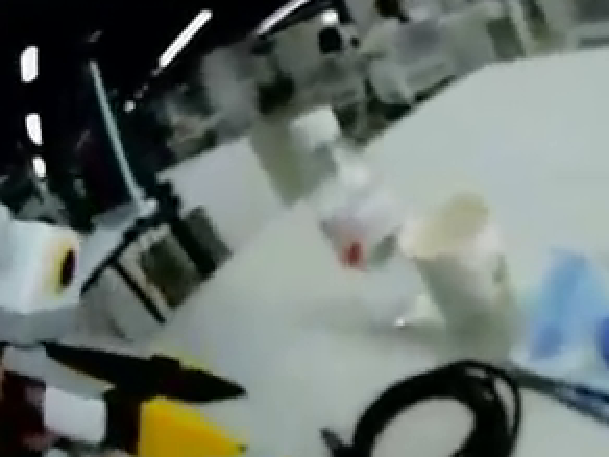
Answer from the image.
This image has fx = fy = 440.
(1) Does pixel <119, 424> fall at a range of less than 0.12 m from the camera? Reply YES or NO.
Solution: NO
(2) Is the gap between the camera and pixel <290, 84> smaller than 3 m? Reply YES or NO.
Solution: NO
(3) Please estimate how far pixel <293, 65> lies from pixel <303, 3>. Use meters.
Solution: 0.78
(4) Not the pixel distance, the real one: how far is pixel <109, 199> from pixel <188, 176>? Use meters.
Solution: 1.40
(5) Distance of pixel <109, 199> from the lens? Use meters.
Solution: 0.72
